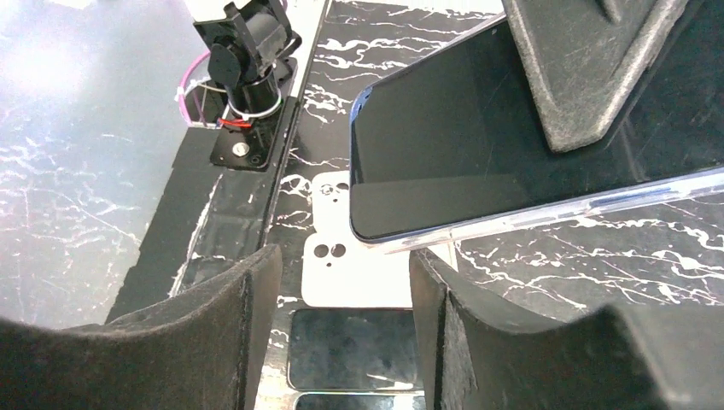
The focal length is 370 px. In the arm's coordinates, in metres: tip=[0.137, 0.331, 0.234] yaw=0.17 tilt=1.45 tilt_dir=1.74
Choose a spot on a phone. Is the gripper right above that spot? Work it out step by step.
Phone: at (461, 177)
Going straight down, the gripper lands at: (348, 359)
Offset right in the picture ≈ 0.040 m
Offset up in the picture ≈ 0.007 m
Picture right, in the arm's axes = (cos(yaw), sin(yaw)) = (cos(0.17), sin(0.17)) = (0.986, 0.169)
Picture up, in the arm's axes = (-sin(yaw), cos(yaw)) = (-0.169, 0.986)
Move = offset right × picture right + offset up × picture up = 0.040 × (0.986, 0.169) + 0.007 × (-0.169, 0.986) = (0.038, 0.014) m
Goal = tip + move = (0.137, 0.331) + (0.038, 0.014) = (0.175, 0.345) m
Length of the move = √(0.038² + 0.014²) = 0.040 m
Lined up (within 0.02 m)? 0.040 ≥ 0.02, so no
